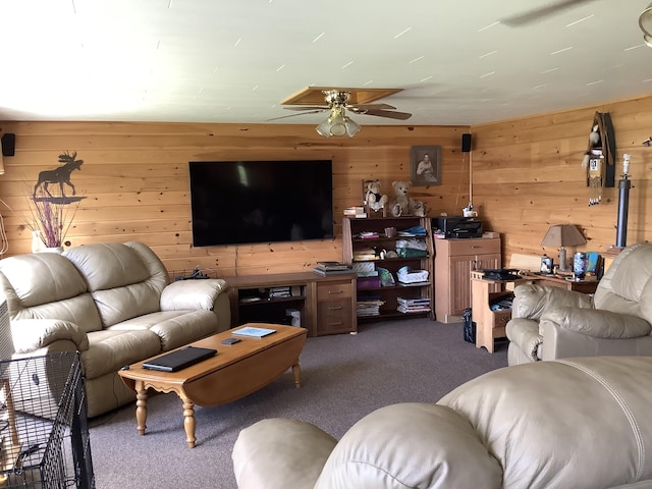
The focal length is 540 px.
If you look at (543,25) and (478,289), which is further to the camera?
(478,289)

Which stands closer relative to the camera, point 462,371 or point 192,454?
point 192,454

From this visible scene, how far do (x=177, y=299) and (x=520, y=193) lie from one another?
3617 mm

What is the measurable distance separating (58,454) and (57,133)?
161 inches

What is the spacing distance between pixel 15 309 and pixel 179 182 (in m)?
2.07

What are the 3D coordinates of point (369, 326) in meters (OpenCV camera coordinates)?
(0.46, 0.87, 5.78)

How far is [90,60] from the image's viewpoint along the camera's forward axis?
112 inches

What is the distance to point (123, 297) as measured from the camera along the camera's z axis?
455 cm

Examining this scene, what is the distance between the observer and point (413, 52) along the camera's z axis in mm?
2822

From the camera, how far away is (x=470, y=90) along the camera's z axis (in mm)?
3994

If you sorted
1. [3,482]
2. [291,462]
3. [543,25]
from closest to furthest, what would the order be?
[291,462] < [3,482] < [543,25]

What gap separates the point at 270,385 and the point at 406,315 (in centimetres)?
240

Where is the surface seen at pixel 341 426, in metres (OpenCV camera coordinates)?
(0.10, 1.12, 3.35)

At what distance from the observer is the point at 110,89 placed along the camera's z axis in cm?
364

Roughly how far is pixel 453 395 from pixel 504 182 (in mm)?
5315

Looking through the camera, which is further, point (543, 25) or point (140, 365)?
point (140, 365)

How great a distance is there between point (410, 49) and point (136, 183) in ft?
11.3

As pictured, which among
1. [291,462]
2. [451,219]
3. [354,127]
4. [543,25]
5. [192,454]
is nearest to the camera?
[291,462]

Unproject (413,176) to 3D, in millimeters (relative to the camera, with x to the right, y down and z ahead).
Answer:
(993, -772, 6195)

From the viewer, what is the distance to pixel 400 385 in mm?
4012

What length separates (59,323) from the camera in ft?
11.1

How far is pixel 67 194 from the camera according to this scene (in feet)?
16.8

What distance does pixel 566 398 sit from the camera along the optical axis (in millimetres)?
851
